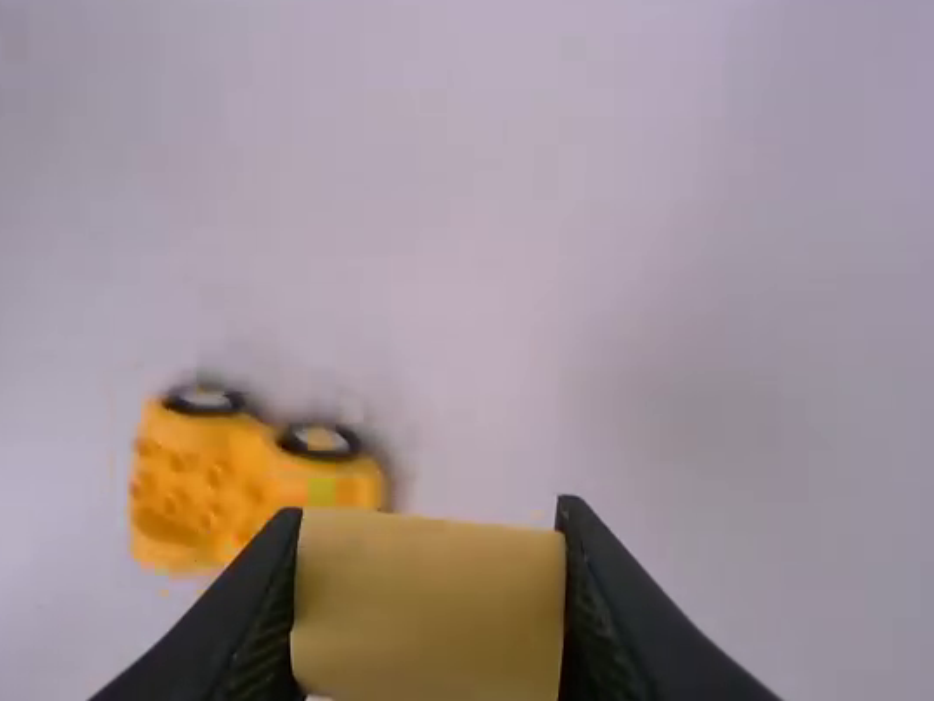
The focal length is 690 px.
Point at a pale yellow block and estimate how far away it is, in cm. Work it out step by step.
Location: (416, 609)
Opposite edges: (295, 603), (563, 613)
Apparent size = √((563 − 295)² + (613 − 603)²) = 268 px
True size ≈ 3.2 cm
Depth = focal length × true size ÷ apparent size = 690 × 3.2 ÷ 268 = 8.2 cm
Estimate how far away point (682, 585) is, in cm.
19.1
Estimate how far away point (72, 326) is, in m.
0.286
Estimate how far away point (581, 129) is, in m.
0.199
